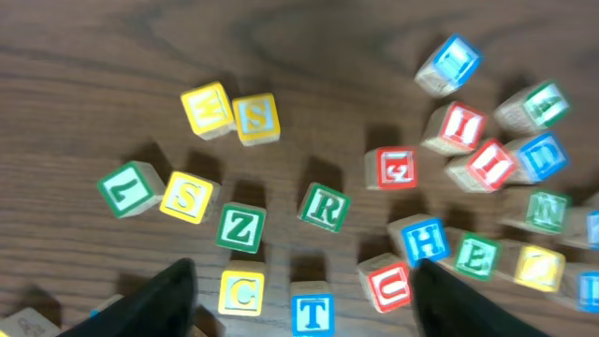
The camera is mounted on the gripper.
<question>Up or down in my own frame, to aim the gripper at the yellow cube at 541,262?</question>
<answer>It's down.</answer>
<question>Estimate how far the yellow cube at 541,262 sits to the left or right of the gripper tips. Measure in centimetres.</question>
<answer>18.3 centimetres to the right, approximately.</answer>
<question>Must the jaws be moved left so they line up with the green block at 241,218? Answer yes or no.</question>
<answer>Yes</answer>
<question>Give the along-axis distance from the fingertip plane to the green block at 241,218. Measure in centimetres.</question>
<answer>10.7 centimetres from the fingertips.</answer>
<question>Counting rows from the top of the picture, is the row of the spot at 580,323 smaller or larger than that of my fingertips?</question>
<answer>The row number is larger for the spot at 580,323.</answer>
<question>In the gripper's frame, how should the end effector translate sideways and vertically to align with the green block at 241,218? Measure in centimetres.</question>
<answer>Move 4.2 centimetres to the left and 5.4 centimetres down.</answer>
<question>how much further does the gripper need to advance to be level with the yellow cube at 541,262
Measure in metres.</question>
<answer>0.104 metres along the approach axis.</answer>
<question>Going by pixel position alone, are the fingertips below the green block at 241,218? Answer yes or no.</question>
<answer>Yes.</answer>
